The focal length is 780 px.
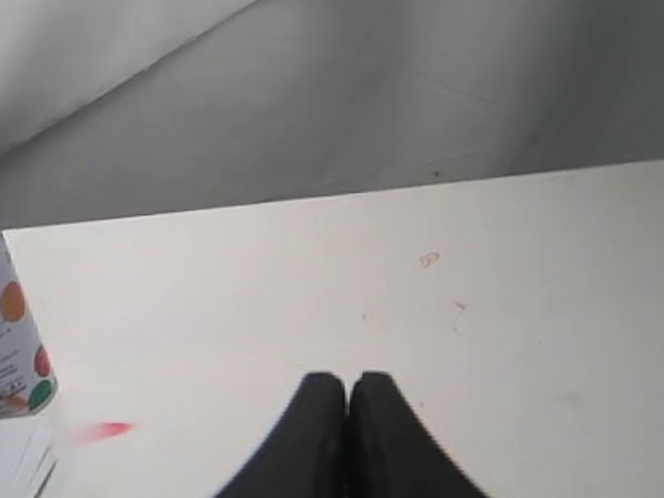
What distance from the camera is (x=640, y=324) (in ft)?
1.563

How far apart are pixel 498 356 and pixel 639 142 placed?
628 millimetres

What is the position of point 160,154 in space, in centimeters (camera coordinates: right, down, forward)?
(-21.1, -11.7, 96.8)

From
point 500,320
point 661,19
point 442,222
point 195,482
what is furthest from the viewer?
point 661,19

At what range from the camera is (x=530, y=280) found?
53.6cm

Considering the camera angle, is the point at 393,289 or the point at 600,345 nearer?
the point at 600,345

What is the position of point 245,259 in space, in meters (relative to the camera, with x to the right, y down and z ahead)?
(-0.068, 0.008, 0.615)

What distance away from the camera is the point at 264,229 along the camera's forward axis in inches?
25.88

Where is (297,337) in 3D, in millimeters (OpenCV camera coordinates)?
(-22, 57, 507)

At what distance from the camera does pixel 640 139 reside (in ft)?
3.239

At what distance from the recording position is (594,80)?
3.096 feet

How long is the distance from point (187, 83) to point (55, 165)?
7.74 inches

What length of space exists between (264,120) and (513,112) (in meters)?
0.302

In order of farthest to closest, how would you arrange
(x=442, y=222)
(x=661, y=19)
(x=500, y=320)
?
1. (x=661, y=19)
2. (x=442, y=222)
3. (x=500, y=320)

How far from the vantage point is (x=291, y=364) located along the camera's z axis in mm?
482

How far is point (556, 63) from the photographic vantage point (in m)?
0.930

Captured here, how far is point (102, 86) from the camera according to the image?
3.010 feet

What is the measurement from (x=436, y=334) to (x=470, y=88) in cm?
52.0

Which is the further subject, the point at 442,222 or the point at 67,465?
the point at 442,222

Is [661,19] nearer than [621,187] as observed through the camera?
No

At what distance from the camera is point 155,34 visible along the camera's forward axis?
2.927 feet

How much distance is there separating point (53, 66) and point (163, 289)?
43.7 centimetres

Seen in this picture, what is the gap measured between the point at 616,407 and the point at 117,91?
702mm
